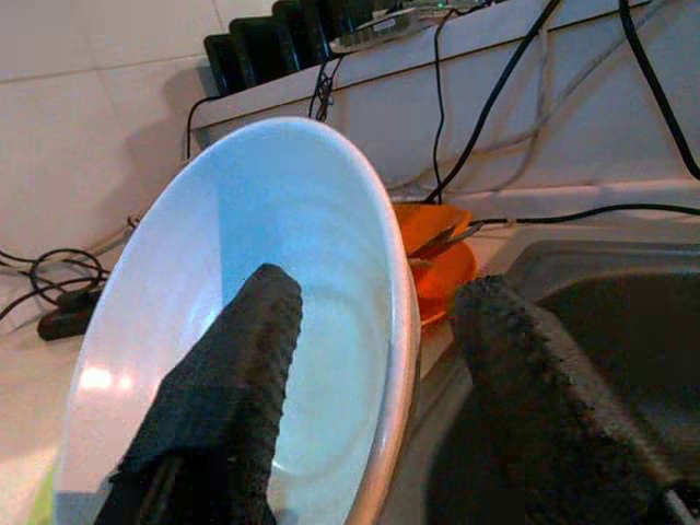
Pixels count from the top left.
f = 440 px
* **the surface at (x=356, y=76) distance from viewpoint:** 558mm
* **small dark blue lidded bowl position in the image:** Not in frame
